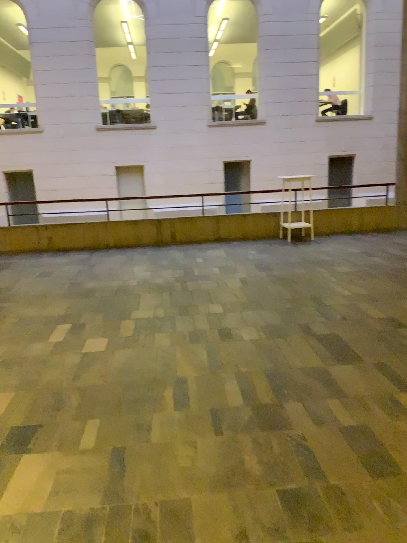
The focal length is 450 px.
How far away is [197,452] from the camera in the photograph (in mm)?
2395

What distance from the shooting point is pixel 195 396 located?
117 inches

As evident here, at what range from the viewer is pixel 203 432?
2.56 meters

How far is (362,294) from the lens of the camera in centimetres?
500

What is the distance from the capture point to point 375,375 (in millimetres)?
3143

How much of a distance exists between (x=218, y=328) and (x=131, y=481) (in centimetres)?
208

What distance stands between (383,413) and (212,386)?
109 centimetres

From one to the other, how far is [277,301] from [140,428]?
102 inches

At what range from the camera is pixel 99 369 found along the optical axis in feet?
11.2

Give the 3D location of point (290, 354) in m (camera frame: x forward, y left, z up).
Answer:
(3.54, -0.69, -0.69)

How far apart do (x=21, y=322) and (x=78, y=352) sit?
1.09 metres

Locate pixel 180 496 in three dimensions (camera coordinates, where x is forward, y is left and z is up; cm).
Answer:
(207, 10, -106)

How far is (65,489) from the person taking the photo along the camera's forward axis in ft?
7.04

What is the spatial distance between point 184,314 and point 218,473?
244cm

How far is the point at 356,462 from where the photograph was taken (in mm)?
2248

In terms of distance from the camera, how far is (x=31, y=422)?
8.99 ft

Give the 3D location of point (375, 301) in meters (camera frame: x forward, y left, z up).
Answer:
(4.77, -1.82, -0.38)

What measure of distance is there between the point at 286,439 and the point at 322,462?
251 mm
